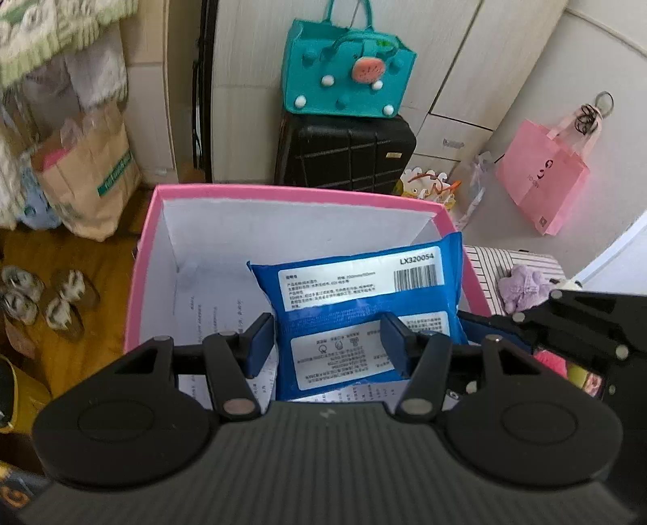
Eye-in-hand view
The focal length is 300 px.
Q1. how far away is pixel (578, 164) from the camera in this shot
a: 0.605 m b: 0.126 m c: 0.058 m d: 0.276 m
A1. a: 0.605 m

Q2. pixel (421, 198) vs pixel (398, 101), which is further away
a: pixel (398, 101) b: pixel (421, 198)
A2. b: pixel (421, 198)

Q3. How much farther away does pixel (507, 232) sit than pixel (546, 340)?
a: 1.814 m b: 3.746 m c: 0.878 m
A3. c: 0.878 m

Q4. I need the actual distance from pixel (578, 164) to pixel (507, 232), not the on-screen one.
a: 0.916 m b: 0.430 m c: 0.202 m
A4. b: 0.430 m

Q5. distance pixel (439, 253) and pixel (128, 138)
a: 0.325 m b: 0.611 m c: 2.160 m d: 1.148 m
A5. d: 1.148 m

Q6. From the camera's point of view, which is nearer: pixel (128, 138) or pixel (439, 253)?
a: pixel (439, 253) b: pixel (128, 138)
A6. a: pixel (439, 253)

Q7. Please compute the straight-line distance between pixel (398, 101) and pixel (421, 198).
a: 0.486 m b: 0.331 m
A7. a: 0.486 m

